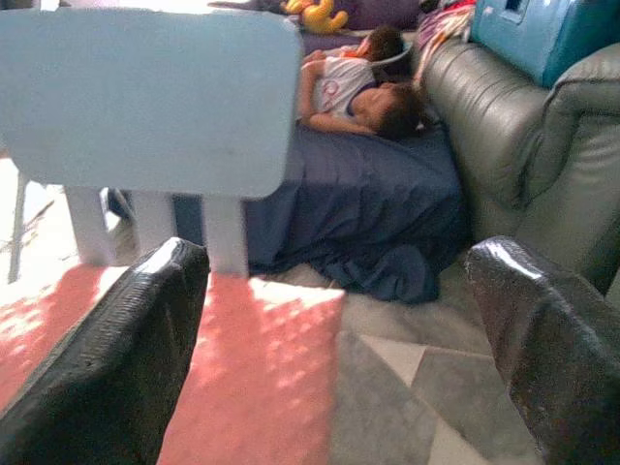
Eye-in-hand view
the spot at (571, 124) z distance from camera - 60 cm
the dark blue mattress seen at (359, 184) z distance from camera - 89 cm
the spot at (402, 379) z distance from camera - 76 cm
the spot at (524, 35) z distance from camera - 81 cm
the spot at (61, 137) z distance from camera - 43 cm
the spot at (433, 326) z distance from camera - 84 cm
